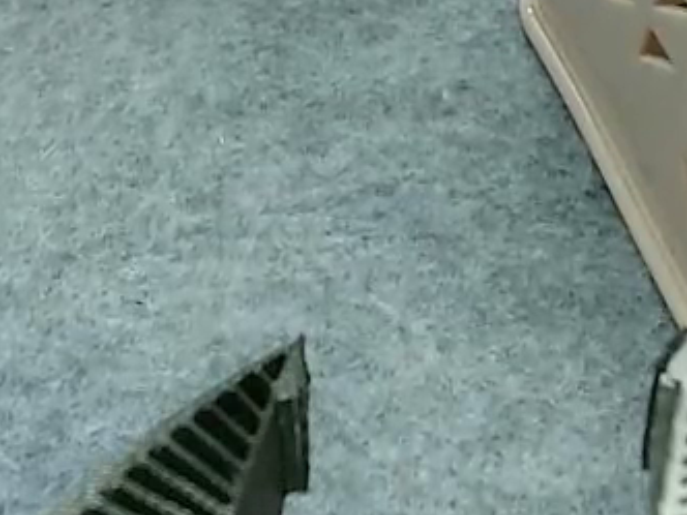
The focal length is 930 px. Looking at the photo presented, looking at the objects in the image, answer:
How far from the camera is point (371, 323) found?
208mm

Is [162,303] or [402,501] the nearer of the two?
[402,501]

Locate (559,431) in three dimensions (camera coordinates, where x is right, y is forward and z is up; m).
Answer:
(0.045, 0.194, -0.036)

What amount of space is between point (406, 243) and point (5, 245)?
0.317 feet

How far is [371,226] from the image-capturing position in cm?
21.7

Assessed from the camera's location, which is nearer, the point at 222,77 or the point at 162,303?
the point at 162,303

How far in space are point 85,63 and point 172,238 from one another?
0.058 meters

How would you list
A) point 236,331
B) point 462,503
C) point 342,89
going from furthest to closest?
point 342,89, point 236,331, point 462,503

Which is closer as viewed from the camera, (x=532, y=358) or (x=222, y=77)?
(x=532, y=358)

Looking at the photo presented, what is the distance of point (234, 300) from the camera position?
0.701 feet

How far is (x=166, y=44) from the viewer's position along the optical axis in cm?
24.4

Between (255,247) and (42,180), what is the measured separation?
0.058 meters

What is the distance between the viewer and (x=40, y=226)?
0.746ft

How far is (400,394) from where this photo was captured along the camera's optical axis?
20.1 centimetres

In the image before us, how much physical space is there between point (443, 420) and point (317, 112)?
82 millimetres

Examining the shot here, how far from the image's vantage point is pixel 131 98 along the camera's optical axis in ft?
0.782

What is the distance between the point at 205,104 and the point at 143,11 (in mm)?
36

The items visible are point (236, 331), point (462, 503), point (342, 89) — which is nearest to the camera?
point (462, 503)

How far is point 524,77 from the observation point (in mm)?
227

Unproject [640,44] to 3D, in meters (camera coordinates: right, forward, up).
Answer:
(0.056, 0.175, 0.040)

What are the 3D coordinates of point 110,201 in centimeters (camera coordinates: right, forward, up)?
(-5.6, 22.7, 1.4)

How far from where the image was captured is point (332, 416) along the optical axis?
201 mm

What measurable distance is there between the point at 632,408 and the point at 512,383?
0.025 m
